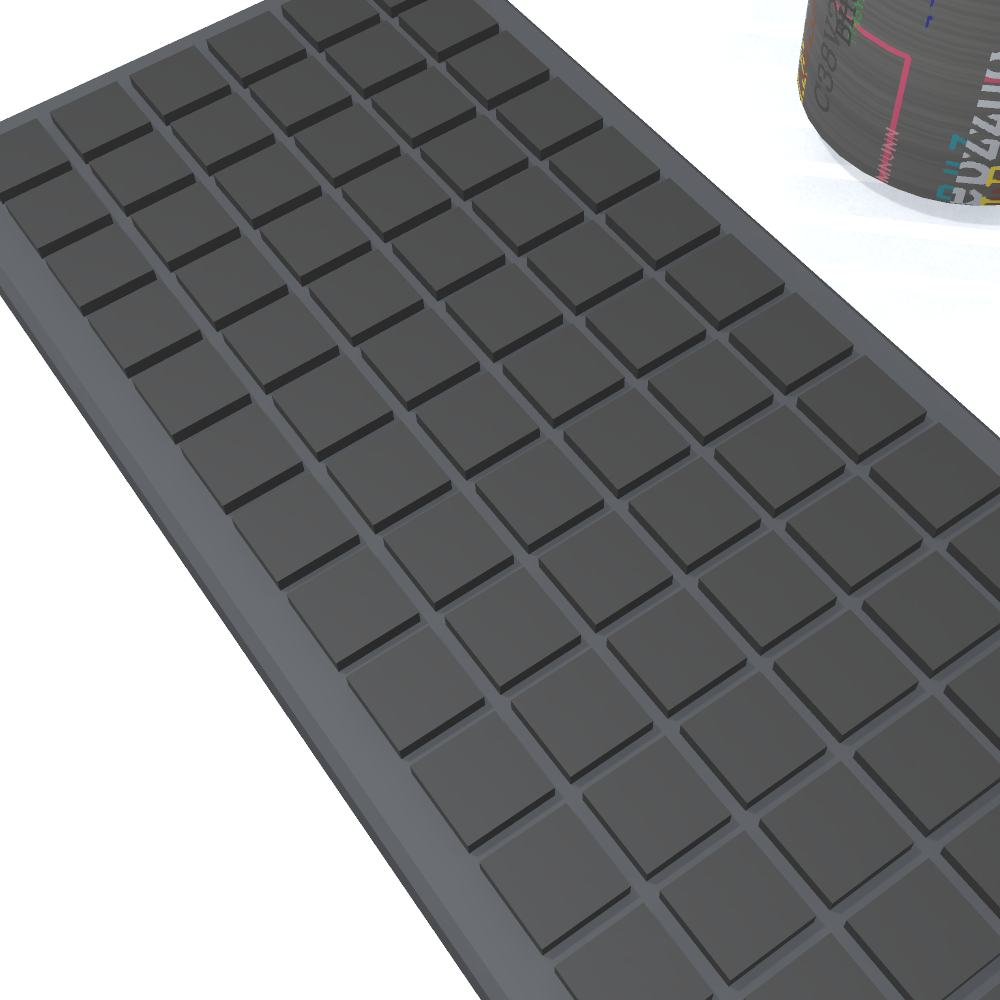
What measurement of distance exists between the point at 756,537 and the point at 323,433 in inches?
3.09

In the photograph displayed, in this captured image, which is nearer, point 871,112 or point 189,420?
point 189,420

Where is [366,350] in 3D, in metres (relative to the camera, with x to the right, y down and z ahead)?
(-0.025, -0.028, 0.280)

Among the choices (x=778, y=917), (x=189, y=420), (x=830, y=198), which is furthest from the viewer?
(x=830, y=198)

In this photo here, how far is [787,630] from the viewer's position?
0.244 meters

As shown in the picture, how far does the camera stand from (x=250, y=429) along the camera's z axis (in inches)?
10.67

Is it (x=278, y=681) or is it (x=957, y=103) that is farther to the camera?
(x=957, y=103)

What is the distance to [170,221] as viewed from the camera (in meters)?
0.301

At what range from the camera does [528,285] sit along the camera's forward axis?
0.942 feet

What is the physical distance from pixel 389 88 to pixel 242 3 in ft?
0.222

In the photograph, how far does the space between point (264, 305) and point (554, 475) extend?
0.070 metres

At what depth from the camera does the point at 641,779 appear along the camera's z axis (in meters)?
0.230

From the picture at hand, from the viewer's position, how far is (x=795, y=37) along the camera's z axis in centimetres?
34.9

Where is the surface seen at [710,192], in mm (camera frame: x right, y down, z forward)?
(42, -62, 303)

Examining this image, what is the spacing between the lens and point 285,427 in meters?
0.275

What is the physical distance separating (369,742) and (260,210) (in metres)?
0.118

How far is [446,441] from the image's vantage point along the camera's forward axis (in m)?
0.268
